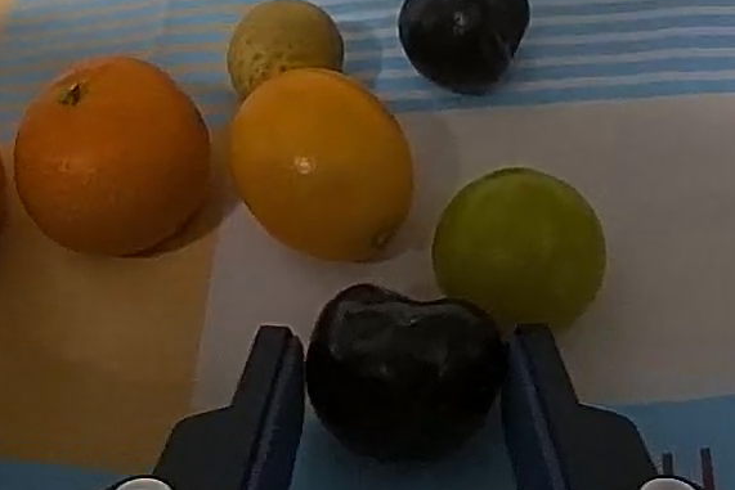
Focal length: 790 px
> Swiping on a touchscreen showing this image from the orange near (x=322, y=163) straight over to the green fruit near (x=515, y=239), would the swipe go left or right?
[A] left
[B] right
B
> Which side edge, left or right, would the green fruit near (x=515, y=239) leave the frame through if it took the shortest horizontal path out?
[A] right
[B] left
A
